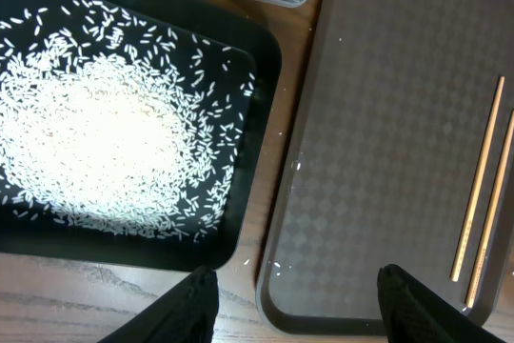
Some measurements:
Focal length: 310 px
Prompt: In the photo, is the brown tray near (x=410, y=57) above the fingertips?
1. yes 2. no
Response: 1

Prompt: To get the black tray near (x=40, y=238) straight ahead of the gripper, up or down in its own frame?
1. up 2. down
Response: 2

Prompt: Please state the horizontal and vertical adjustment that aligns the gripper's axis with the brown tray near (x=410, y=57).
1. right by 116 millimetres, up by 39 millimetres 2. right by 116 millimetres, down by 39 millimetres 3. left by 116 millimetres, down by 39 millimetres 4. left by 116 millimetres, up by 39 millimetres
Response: 1

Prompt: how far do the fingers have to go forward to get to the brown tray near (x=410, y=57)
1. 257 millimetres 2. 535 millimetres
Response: 1

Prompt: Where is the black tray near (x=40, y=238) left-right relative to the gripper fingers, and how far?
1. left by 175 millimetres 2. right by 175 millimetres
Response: 1

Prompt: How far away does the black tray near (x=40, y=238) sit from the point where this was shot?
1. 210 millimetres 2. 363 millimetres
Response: 1

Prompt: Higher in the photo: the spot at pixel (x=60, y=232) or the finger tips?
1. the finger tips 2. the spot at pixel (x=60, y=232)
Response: 2

